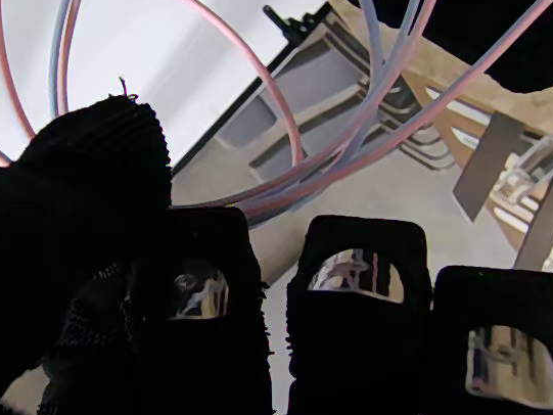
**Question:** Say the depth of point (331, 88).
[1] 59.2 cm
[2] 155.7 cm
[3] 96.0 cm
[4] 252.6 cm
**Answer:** 3

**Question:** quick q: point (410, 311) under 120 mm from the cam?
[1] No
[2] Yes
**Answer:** 2

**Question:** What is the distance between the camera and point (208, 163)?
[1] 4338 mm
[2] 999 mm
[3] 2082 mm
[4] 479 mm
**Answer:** 2

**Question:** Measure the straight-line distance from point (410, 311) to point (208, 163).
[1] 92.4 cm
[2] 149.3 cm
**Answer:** 1

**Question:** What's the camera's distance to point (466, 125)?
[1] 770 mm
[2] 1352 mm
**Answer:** 1

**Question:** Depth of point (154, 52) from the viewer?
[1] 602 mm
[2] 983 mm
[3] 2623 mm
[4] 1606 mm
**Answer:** 4

